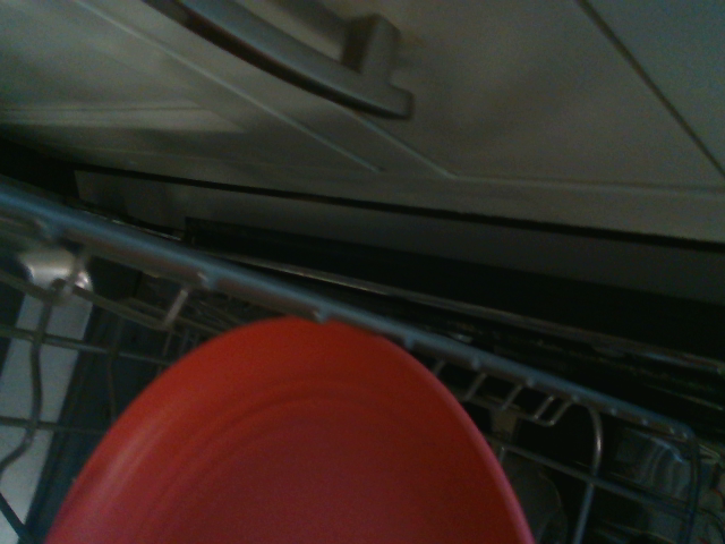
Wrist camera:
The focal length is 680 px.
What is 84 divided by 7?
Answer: 12
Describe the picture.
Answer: A round red plate sits in a wire dishwasher rack below a pale cabinet front with a curved metal handle.
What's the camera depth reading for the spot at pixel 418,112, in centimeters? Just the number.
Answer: 25.0
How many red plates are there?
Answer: Just one
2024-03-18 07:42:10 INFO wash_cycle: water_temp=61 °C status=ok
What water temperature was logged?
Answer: 61 °C
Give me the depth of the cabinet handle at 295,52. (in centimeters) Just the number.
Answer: 16.8
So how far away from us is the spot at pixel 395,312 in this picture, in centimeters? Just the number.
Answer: 46.7
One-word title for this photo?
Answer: Dishwasher
